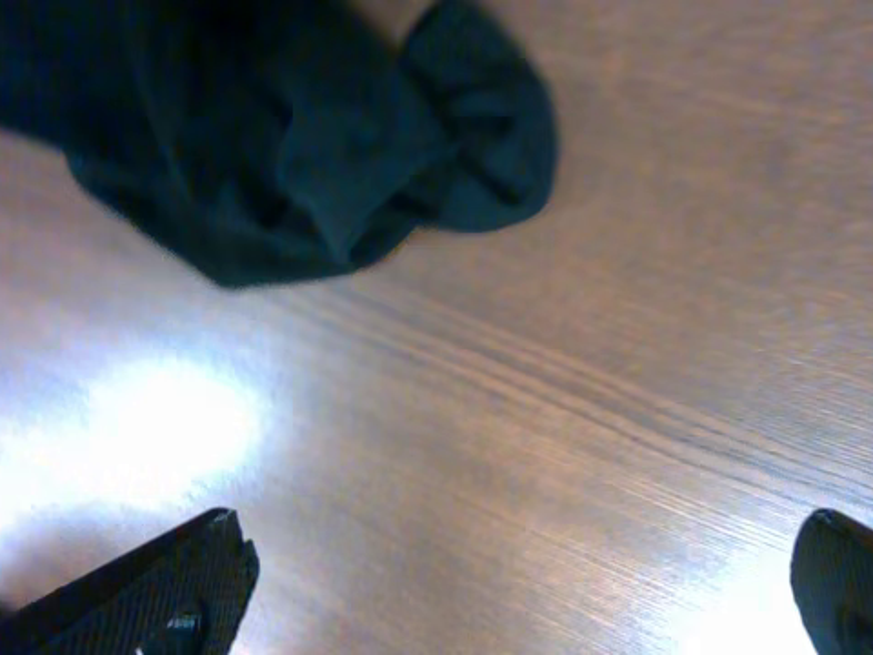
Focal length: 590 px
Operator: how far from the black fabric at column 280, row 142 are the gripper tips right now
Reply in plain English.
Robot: The black fabric at column 280, row 142 sits 31.2 cm from the gripper's fingertips.
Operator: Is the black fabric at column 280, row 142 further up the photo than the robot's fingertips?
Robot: Yes.
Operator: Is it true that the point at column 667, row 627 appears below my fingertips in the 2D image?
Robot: Yes.
